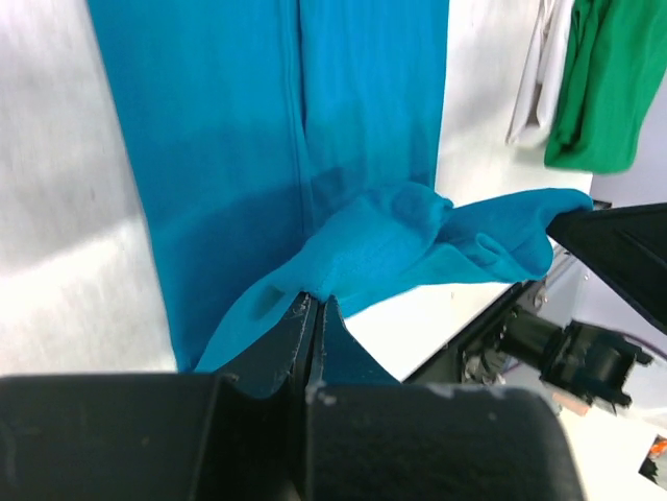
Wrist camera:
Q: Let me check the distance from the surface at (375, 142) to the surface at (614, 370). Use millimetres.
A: 355
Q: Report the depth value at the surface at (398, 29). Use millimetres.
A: 248
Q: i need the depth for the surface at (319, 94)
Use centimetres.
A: 22.7
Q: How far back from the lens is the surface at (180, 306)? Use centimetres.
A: 21.5
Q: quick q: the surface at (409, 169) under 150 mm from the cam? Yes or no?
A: No.
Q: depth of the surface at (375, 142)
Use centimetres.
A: 26.8
